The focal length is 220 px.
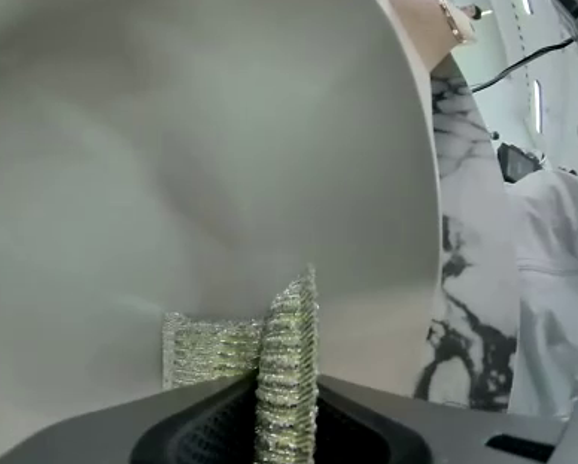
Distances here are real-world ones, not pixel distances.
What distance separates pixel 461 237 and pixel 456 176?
0.122 feet

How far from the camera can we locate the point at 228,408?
66mm

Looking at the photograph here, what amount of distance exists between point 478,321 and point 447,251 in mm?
37

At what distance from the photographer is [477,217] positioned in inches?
3.89

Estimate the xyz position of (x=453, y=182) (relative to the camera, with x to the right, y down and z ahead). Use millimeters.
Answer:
(92, -30, 113)

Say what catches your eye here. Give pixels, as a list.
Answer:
- scrubber [286,378]
- pan [96,155]

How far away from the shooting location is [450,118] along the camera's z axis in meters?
0.129

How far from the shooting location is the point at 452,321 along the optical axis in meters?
0.088

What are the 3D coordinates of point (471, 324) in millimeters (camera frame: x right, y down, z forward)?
(83, 39, 82)

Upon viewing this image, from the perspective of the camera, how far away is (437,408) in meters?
0.054

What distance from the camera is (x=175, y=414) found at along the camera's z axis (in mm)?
54

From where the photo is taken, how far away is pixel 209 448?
5.5 cm

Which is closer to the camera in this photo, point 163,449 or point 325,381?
point 163,449

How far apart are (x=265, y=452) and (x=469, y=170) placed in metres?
0.173

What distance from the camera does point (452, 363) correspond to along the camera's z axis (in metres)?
0.079

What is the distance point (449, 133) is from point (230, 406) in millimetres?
189
